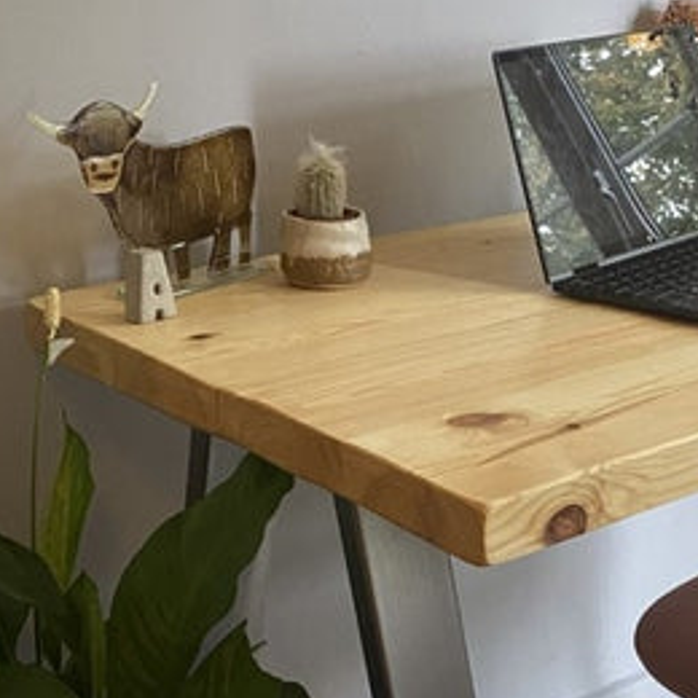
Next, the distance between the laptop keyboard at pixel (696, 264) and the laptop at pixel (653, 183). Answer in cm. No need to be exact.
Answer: about 10 cm
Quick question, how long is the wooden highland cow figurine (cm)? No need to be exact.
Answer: about 20 cm
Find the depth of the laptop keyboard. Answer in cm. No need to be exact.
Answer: about 220 cm
